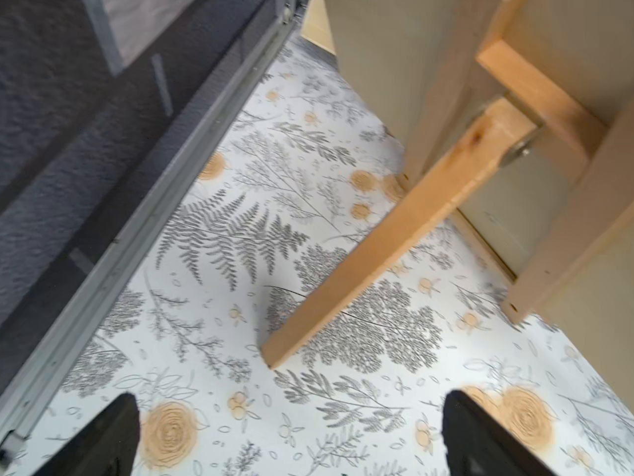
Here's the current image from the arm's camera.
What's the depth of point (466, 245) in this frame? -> 36.1 cm.
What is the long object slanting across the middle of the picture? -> It is a wooden bar or leg attached to a wooden frame.
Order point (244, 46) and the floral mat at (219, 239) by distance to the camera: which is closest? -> The floral mat at (219, 239).
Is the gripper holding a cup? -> No, it isn't.
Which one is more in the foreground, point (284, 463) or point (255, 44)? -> Point (284, 463).
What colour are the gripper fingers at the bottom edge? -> Black
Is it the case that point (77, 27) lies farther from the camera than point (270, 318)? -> No.
